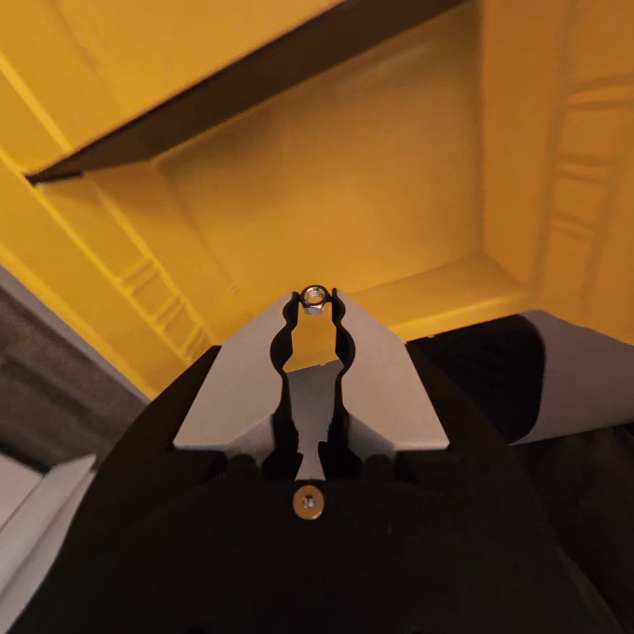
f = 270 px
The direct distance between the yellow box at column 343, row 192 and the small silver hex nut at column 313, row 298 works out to 7.2 cm.
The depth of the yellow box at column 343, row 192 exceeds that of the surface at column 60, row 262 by 6.5 cm.
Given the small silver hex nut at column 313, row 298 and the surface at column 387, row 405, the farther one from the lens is the small silver hex nut at column 313, row 298.
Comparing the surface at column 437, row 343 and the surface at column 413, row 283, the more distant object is the surface at column 437, row 343.
